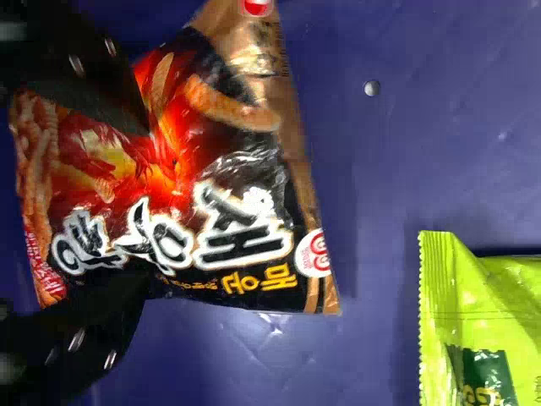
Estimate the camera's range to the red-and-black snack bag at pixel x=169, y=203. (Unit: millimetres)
approx. 158 millimetres
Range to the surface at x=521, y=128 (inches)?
approx. 6.1 inches
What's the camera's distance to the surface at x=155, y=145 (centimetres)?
approx. 15.8 centimetres
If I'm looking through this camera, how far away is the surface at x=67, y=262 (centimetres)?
approx. 18.8 centimetres
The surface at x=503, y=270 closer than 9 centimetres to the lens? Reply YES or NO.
NO
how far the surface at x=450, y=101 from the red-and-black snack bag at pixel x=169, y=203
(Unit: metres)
approx. 0.145 metres
